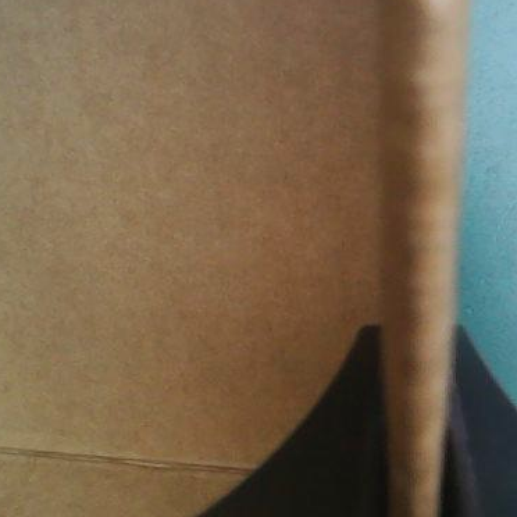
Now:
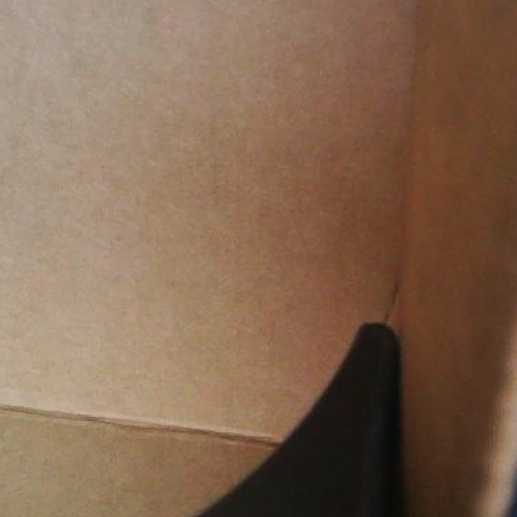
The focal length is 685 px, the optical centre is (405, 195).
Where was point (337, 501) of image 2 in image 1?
on the gripper
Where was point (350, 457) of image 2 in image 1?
on the gripper
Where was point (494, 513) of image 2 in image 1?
on the gripper
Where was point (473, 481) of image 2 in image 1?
on the gripper
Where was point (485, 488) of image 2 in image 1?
on the gripper
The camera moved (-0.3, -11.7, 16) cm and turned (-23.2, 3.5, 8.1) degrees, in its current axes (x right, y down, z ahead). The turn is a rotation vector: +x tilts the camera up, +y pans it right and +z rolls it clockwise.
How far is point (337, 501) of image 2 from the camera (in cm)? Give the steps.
Same point in image 1: it moves with the camera, so can't triangulate
Estimated depth ~ 6.9 cm
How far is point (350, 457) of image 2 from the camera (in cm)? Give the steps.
Same point in image 1: it moves with the camera, so can't triangulate
Estimated depth ~ 7.8 cm
